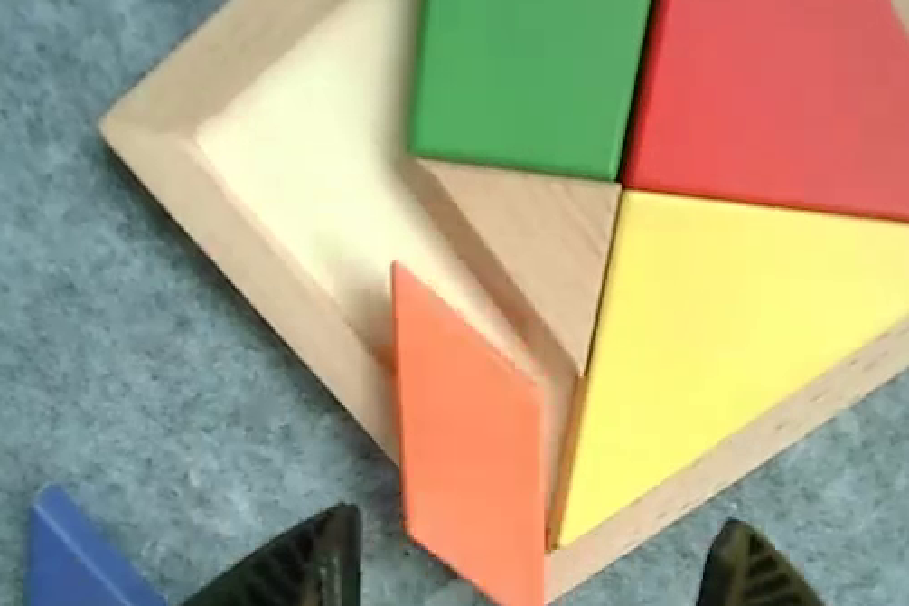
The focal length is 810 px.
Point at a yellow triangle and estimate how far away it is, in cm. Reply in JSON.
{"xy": [745, 331], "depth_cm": 14.4}
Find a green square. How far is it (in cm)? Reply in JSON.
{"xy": [532, 49], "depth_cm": 12.9}
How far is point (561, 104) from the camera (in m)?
0.131
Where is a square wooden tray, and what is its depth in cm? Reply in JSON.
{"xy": [212, 143], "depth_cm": 13.7}
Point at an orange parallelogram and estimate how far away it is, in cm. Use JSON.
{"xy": [467, 440], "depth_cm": 14.8}
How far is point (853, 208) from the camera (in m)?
0.137
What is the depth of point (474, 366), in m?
0.144
